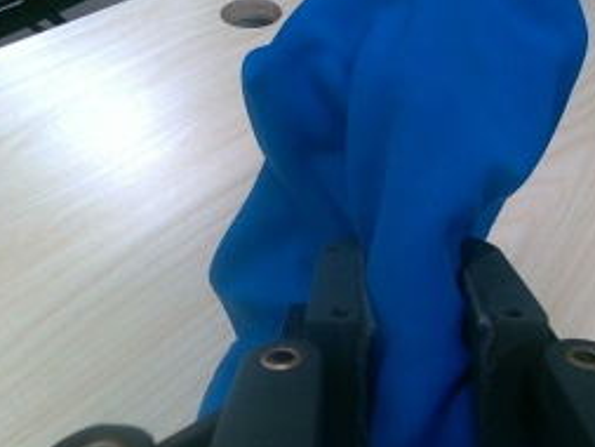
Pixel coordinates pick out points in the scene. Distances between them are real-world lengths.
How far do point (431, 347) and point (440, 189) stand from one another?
27 millimetres

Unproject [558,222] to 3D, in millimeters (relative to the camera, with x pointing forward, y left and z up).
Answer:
(272, -147, 1)

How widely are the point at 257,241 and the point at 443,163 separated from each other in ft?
0.23

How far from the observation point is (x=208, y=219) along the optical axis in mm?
283

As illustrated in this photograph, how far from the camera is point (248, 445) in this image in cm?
5.5

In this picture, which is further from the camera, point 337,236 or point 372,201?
point 337,236

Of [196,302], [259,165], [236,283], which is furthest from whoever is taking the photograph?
[259,165]

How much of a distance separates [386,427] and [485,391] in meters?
0.02

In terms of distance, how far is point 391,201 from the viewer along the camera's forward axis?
8.8 centimetres

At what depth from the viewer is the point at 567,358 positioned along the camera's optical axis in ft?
0.22

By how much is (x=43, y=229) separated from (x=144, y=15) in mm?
221

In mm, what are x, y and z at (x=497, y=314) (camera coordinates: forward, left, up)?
(75, -31, -14)

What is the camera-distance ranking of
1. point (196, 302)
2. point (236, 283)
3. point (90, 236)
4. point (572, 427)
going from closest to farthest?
1. point (572, 427)
2. point (236, 283)
3. point (196, 302)
4. point (90, 236)

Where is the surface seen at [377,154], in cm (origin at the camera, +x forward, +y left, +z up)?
(9.3, -1.5, 1.3)

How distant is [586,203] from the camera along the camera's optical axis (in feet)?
0.92

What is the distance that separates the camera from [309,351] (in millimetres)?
72

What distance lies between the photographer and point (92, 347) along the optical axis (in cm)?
23.7

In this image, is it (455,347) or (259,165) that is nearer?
(455,347)

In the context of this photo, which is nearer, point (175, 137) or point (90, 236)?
point (90, 236)

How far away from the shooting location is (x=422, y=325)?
0.08m

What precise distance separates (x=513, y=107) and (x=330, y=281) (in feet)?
0.16

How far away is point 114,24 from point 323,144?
364 millimetres

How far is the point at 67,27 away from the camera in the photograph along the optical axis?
41.4cm
